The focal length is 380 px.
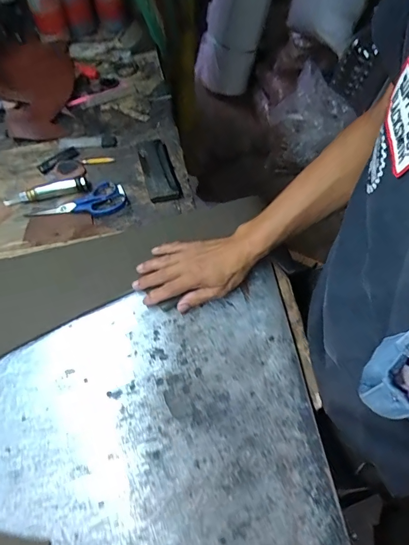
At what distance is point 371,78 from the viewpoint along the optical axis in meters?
1.48

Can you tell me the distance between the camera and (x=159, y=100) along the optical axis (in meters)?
0.83

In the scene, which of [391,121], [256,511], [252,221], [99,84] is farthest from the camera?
[99,84]

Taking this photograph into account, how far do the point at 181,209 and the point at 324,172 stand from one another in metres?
0.27

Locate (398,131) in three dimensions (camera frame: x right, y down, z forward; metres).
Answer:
(0.146, -0.106, 0.283)

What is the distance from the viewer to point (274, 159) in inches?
65.95

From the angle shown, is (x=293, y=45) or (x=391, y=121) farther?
(x=293, y=45)

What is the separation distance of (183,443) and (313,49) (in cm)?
172.4

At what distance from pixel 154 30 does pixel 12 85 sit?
14.18 inches

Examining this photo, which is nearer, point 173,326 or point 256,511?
point 256,511

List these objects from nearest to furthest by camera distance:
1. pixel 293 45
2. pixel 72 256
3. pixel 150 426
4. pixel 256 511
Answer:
1. pixel 256 511
2. pixel 150 426
3. pixel 72 256
4. pixel 293 45

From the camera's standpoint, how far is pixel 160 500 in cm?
43.2

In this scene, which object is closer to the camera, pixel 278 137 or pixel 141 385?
pixel 141 385

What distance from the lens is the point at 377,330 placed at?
329 millimetres

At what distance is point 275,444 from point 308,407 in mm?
60

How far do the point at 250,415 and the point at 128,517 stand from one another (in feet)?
0.59

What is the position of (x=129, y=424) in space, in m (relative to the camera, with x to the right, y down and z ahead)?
(-0.095, 0.191, 0.474)

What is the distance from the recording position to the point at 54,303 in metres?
0.71

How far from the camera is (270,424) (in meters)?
0.46

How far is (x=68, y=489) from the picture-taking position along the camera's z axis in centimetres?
43.9

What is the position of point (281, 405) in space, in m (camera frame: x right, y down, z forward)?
(0.097, 0.167, 0.475)

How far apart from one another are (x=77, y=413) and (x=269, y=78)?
176.1 cm

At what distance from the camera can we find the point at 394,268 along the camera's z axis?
0.30 metres
